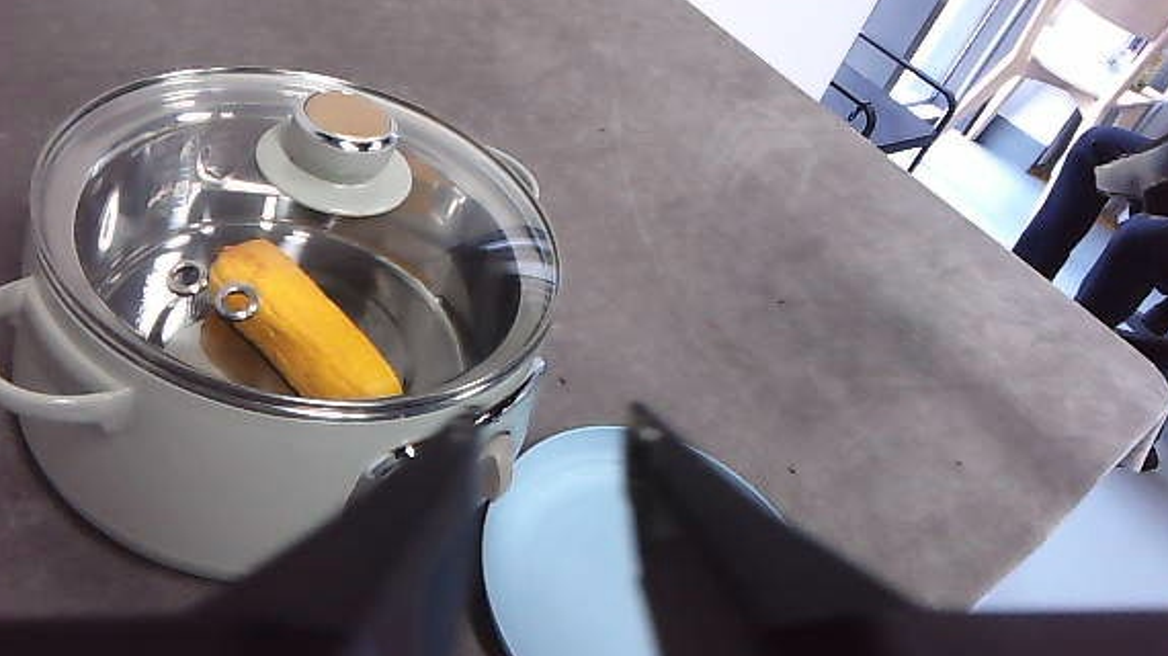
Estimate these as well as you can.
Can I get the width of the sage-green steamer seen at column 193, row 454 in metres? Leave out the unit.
0.229

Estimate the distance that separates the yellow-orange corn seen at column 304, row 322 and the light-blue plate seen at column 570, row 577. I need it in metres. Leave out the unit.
0.191

